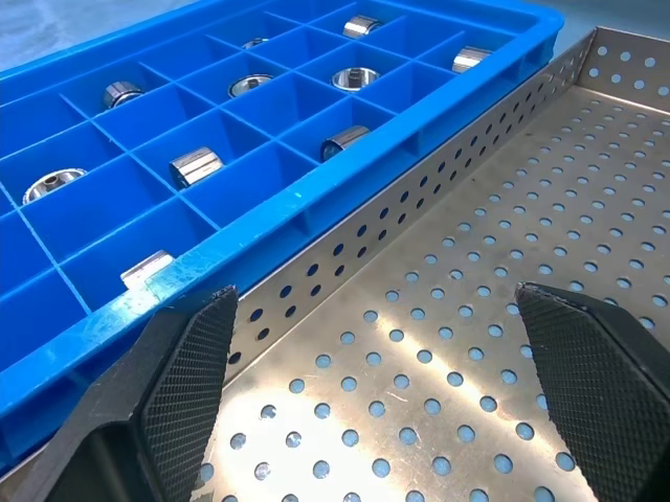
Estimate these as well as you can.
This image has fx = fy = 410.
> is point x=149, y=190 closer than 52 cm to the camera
yep
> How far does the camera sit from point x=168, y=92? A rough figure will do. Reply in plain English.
Seen from the camera, point x=168, y=92 lies at a depth of 28 cm.
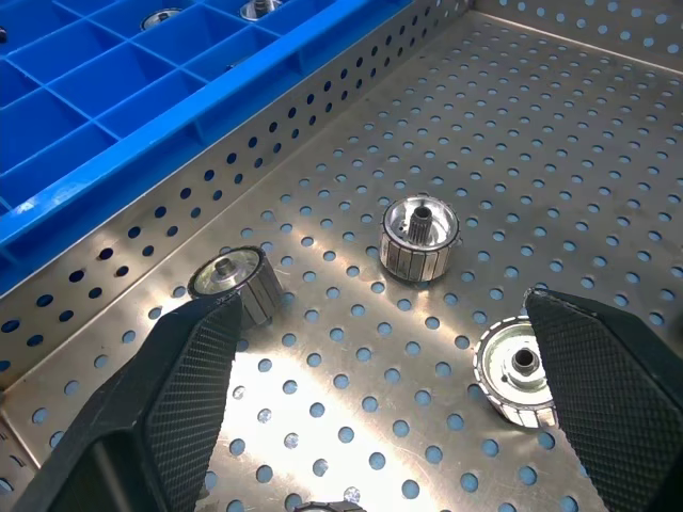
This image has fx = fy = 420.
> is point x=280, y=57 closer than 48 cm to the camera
yep
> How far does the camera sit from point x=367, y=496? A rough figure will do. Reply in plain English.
Seen from the camera, point x=367, y=496 lies at a depth of 17 cm.
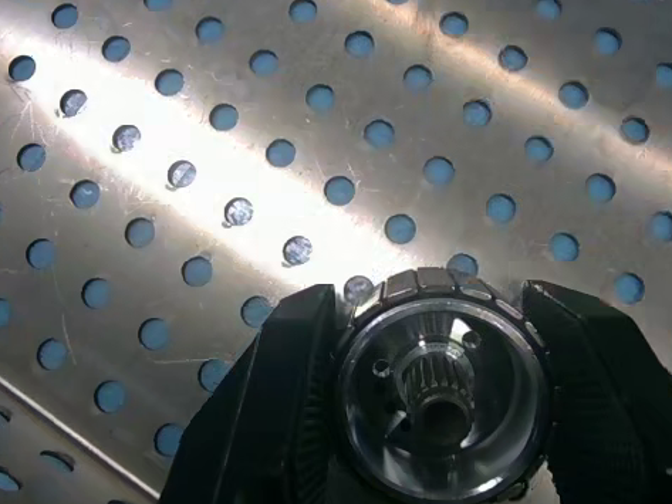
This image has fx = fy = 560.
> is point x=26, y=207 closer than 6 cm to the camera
nope
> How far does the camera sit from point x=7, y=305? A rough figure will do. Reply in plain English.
Seen from the camera, point x=7, y=305 lies at a depth of 13 cm.
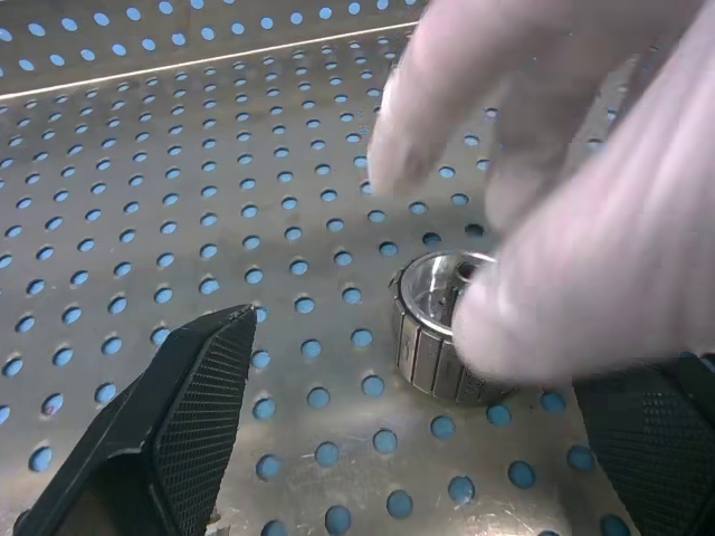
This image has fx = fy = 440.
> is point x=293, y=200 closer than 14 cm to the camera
nope
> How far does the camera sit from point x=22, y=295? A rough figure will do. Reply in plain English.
Seen from the camera, point x=22, y=295 lies at a depth of 17 cm.
